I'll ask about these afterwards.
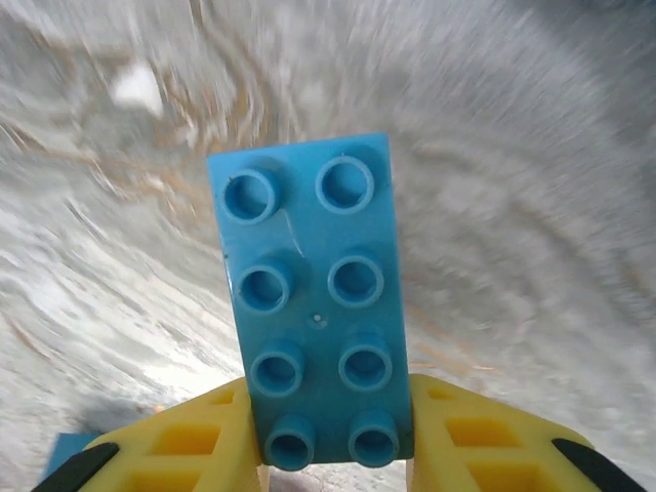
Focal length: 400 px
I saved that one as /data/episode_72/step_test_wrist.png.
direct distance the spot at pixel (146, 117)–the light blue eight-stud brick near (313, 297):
123 millimeters
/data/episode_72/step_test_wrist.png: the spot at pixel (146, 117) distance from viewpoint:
154 millimeters
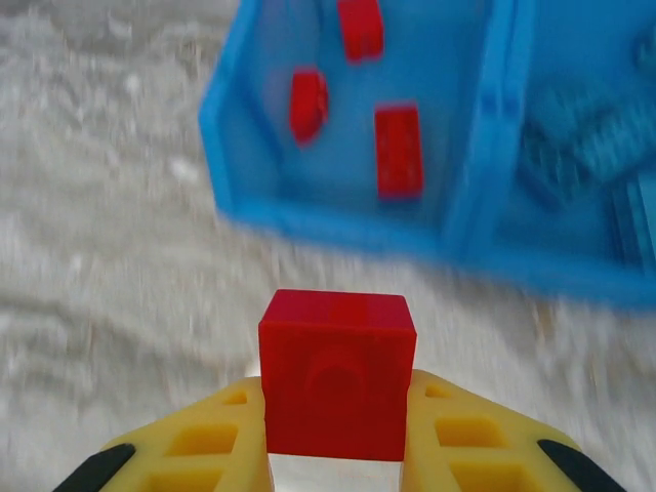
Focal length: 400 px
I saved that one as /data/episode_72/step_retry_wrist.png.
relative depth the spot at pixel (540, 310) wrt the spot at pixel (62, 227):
-65 millimeters
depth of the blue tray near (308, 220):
248 millimeters
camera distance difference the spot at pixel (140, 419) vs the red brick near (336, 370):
204 millimeters
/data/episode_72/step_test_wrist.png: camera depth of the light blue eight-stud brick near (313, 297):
72 millimeters
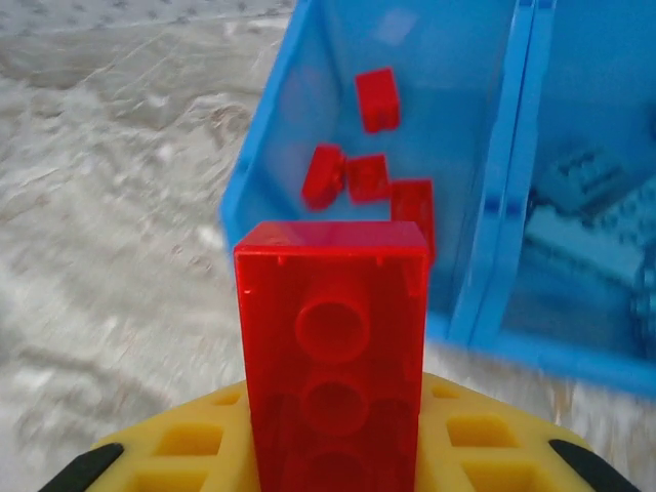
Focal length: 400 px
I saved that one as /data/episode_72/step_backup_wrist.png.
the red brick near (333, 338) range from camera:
60 millimeters
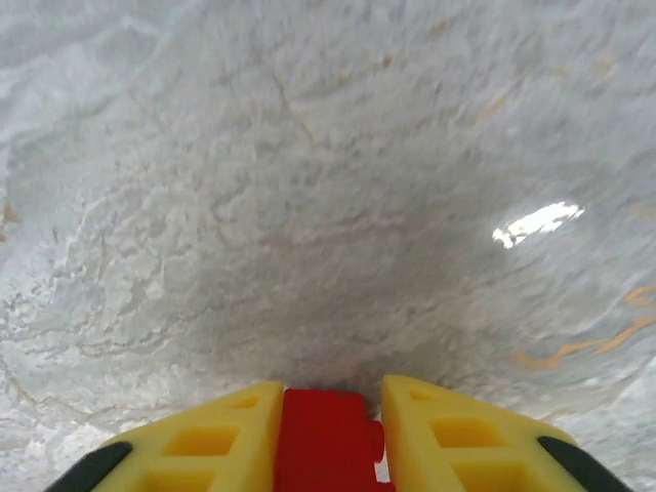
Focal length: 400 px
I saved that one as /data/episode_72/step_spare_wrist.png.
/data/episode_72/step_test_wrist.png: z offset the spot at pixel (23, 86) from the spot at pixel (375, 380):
87 millimeters
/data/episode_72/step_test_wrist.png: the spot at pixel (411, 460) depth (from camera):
76 millimeters
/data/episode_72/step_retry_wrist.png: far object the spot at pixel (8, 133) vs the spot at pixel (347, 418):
the spot at pixel (8, 133)
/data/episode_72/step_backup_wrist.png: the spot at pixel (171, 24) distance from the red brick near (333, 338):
518 millimeters
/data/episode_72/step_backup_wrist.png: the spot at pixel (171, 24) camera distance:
460 millimeters
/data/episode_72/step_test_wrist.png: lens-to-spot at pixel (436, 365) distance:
149 millimeters
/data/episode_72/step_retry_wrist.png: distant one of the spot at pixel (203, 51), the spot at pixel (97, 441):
the spot at pixel (203, 51)
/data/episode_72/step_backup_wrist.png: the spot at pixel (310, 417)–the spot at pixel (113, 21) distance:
575 millimeters
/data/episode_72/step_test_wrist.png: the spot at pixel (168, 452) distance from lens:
69 millimeters
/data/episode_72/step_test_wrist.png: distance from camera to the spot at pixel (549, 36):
139 millimeters
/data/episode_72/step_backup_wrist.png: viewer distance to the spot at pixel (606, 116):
315 millimeters
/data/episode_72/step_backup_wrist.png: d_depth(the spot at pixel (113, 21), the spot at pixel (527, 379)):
210 millimeters
